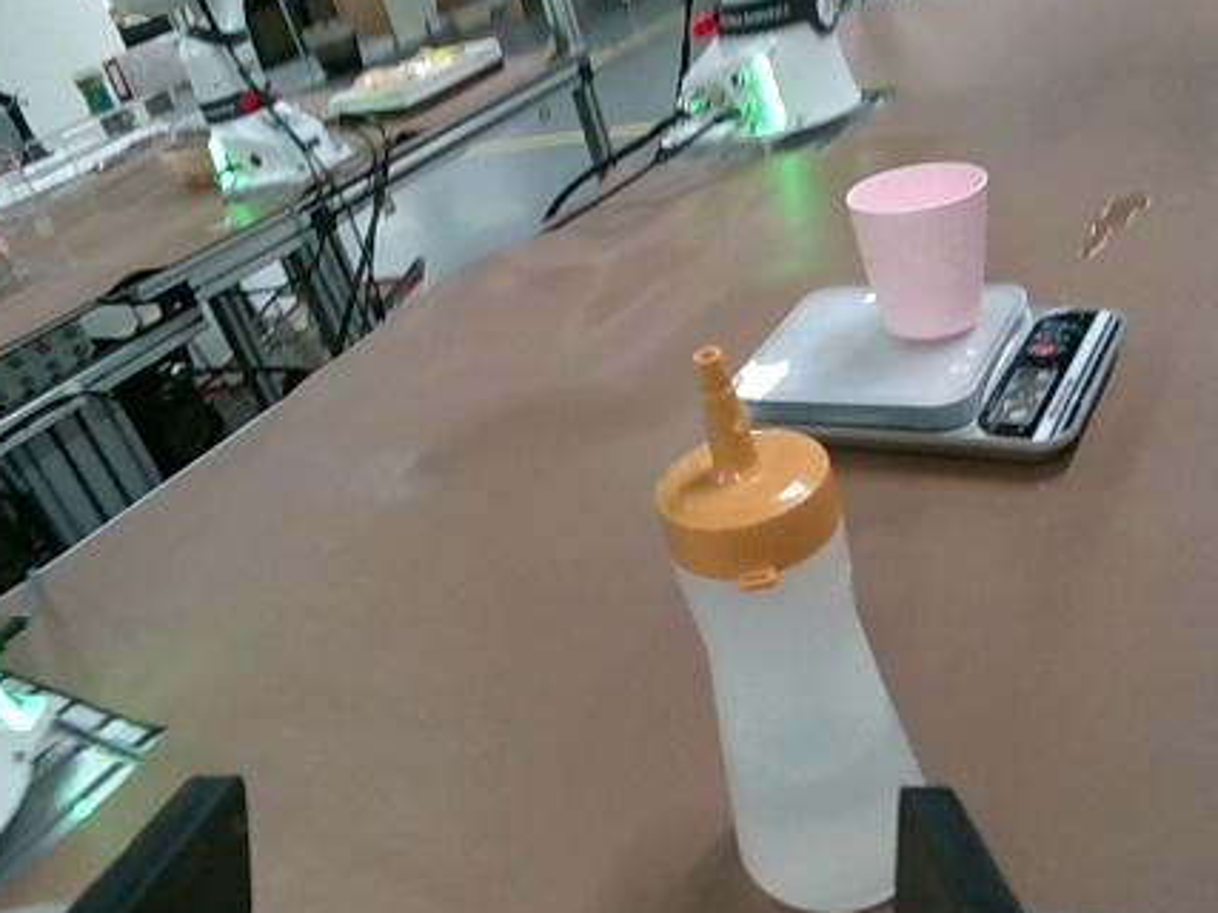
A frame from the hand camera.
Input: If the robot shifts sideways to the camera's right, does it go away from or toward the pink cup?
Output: Toward
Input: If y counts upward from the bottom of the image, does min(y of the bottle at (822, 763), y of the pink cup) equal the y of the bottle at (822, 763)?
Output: Yes
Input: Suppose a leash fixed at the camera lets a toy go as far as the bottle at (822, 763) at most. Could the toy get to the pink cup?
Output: No
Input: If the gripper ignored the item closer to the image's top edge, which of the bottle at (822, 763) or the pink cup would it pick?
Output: The bottle
